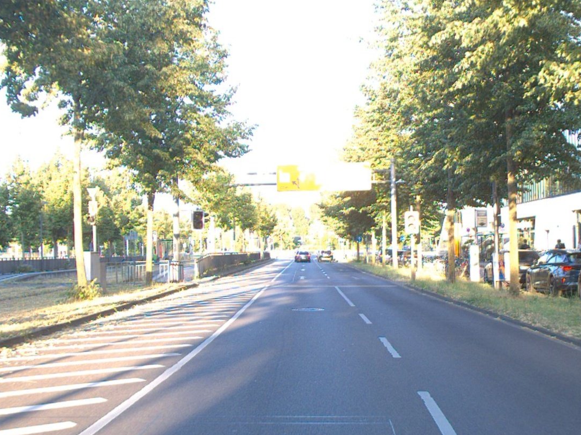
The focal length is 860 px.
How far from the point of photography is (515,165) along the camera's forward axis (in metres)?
24.3

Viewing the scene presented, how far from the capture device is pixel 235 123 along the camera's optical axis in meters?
34.6

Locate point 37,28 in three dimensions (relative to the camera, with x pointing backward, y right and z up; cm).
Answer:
(-1570, -449, 320)

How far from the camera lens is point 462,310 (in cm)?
2122

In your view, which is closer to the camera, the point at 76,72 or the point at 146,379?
the point at 146,379

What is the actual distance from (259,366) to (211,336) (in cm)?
431

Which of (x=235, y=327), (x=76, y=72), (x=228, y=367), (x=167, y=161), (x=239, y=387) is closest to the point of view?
(x=239, y=387)

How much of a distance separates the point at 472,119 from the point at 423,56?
336 centimetres

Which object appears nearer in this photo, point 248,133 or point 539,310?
point 539,310

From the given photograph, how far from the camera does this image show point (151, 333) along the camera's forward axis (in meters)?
15.9

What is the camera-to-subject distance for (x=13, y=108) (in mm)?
15725

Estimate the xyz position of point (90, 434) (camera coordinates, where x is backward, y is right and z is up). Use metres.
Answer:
(-7.13, -1.65, -1.70)

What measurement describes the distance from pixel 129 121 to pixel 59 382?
17.2 metres

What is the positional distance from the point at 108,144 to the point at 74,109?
8177 millimetres

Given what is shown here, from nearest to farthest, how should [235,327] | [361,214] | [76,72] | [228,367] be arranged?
[228,367] < [76,72] < [235,327] < [361,214]

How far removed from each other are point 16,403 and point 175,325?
8.87 m

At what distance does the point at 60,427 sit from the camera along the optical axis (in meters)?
7.46

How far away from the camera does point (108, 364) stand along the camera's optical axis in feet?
37.8

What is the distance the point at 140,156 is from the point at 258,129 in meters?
5.57

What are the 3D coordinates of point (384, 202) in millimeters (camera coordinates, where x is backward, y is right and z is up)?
(-64186, 7018, 1076)

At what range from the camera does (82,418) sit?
7.87m

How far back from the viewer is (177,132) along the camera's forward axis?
3182cm
